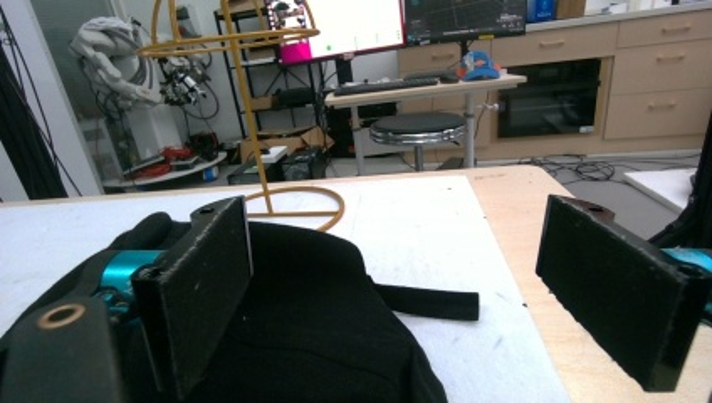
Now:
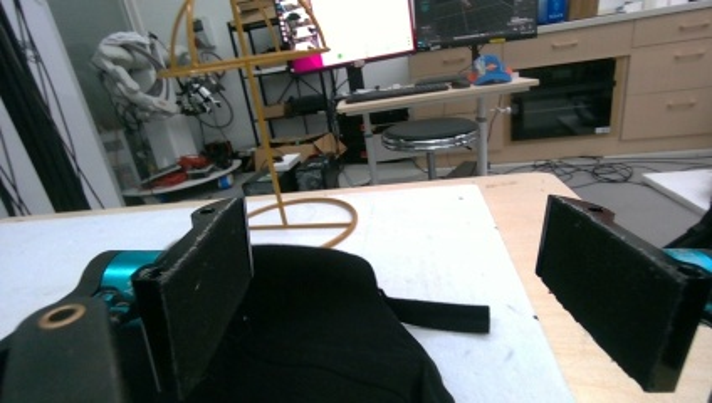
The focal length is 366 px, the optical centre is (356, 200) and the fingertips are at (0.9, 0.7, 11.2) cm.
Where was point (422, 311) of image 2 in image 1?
[410, 298]
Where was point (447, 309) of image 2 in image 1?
[436, 296]
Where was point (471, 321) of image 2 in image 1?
[459, 308]
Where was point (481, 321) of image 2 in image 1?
[470, 308]
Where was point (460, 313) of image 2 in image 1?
[449, 300]
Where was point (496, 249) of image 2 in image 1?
[485, 238]
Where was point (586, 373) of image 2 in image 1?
[574, 360]
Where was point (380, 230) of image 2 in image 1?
[368, 219]
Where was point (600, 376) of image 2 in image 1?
[587, 363]
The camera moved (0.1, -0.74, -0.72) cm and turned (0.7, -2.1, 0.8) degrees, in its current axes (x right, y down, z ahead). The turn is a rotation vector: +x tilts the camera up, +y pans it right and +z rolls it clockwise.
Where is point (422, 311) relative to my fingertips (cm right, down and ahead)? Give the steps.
Match in image 1: (410, 298)
Lens distortion: small
Corrected for the turn = (410, 298) rotated by (-0.7, 2.1, -0.8) degrees = (425, 303)
Disparity in y = 303 - 311 = -8 px, too small to triangulate
Depth by eye ≈ 22.9 cm
Right of the camera = (x - centre x) * depth / focal length = (422 - 356) * 22.9 / 366 = 4.1 cm
Down from the camera = (y - centre y) * depth / focal length = (311 - 200) * 22.9 / 366 = 6.9 cm
From the fingertips = (right, down, depth) - fingertips = (4.1, 6.9, 22.9) - (0.9, 0.7, 11.2) = (3.2, 6.2, 11.7) cm
Would the fingertips close on that exact spot? no
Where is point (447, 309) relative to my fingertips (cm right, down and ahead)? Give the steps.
Match in image 1: (436, 296)
Lens distortion: small
Corrected for the turn = (436, 296) rotated by (-0.7, 2.1, -0.8) degrees = (452, 300)
Disparity in y = 300 - 309 = -9 px, too small to triangulate
Depth by eye ≈ 22.5 cm
Right of the camera = (x - centre x) * depth / focal length = (447 - 356) * 22.5 / 366 = 5.6 cm
Down from the camera = (y - centre y) * depth / focal length = (309 - 200) * 22.5 / 366 = 6.7 cm
From the fingertips = (right, down, depth) - fingertips = (5.6, 6.7, 22.5) - (0.9, 0.7, 11.2) = (4.7, 6.0, 11.3) cm
Would the fingertips close on that exact spot? no
